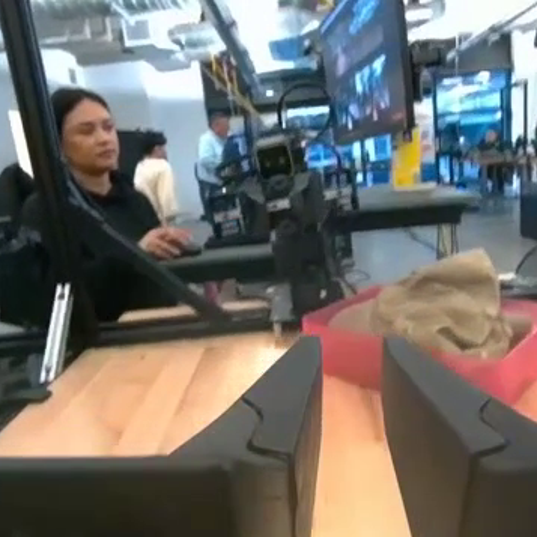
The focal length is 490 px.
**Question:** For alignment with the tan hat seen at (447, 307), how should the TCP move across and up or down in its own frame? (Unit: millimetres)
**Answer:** 138 millimetres right, 166 millimetres down

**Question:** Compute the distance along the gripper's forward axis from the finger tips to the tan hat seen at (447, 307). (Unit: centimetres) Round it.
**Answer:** 39 centimetres

